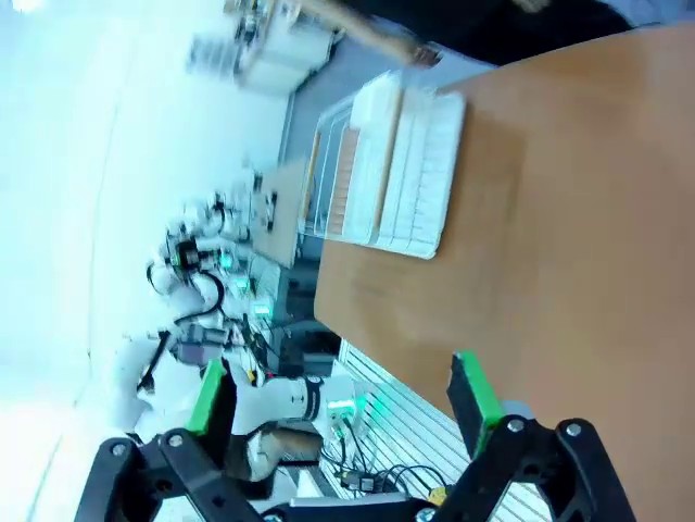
Question: quick q: the spot at x=577, y=302 farther from cam than the spot at x=49, y=183?
a. No
b. Yes
Answer: a

Question: What's the z-distance of the spot at x=338, y=81 from the camera?
a. 4.33 metres
b. 18.08 metres
c. 8.85 metres
Answer: a

Question: Compare the depth of the spot at x=644, y=47 and the spot at x=514, y=224; which is closer to the camera?
a. the spot at x=514, y=224
b. the spot at x=644, y=47
Answer: b

Question: Which sits further from the lens, the spot at x=273, y=24 or the spot at x=45, y=263?
a. the spot at x=273, y=24
b. the spot at x=45, y=263
Answer: b

Question: How far are the spot at x=644, y=47 and the spot at x=514, y=224 from each other?
a. 0.32 metres
b. 0.50 metres
Answer: a

